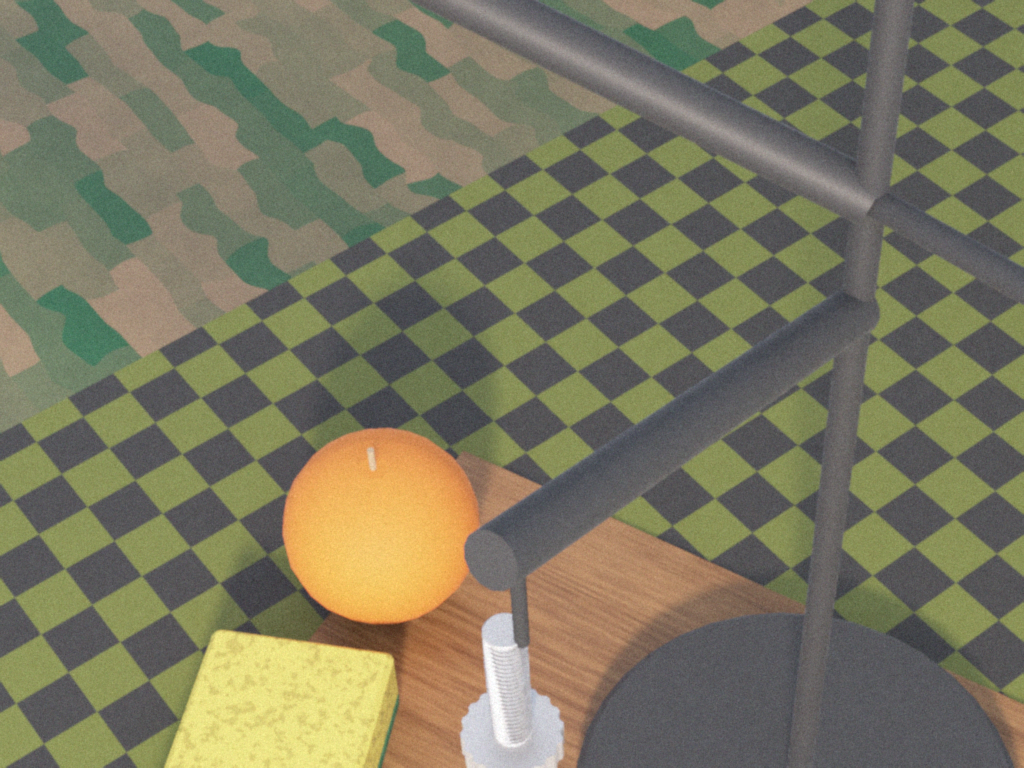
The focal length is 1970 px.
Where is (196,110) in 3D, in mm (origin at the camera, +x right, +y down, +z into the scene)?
(-325, -281, 2029)

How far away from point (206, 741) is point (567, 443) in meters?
0.209

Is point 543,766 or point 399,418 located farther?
point 399,418

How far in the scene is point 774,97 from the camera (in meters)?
0.967

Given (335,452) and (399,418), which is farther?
(399,418)

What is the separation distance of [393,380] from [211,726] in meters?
0.203

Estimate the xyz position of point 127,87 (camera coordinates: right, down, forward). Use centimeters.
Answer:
(-40.1, -31.0, 205.9)

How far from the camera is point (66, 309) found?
1.842 meters

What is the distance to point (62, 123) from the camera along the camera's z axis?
202.4 cm

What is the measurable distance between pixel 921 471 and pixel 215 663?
0.296 meters

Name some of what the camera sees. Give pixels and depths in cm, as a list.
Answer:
- bolt (510, 709): 44.2 cm

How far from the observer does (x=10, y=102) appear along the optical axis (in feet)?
6.727

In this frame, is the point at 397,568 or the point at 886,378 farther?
the point at 886,378

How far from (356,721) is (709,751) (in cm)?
12.6

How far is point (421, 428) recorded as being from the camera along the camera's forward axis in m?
0.832

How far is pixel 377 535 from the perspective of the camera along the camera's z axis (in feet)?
2.347

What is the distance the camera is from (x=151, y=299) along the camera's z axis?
1846mm

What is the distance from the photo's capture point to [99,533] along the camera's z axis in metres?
0.801
